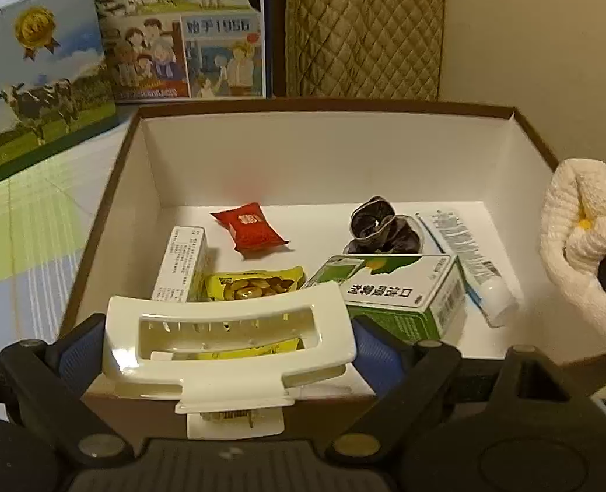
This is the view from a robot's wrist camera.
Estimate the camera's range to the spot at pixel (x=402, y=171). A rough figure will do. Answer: 40 cm
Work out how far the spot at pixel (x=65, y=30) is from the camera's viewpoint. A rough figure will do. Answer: 37 cm
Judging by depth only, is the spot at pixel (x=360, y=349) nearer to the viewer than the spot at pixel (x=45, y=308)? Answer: yep
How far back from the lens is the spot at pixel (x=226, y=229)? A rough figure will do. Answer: 39 cm
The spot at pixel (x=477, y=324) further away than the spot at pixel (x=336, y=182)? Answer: nope
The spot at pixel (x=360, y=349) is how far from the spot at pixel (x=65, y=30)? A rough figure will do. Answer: 43 cm
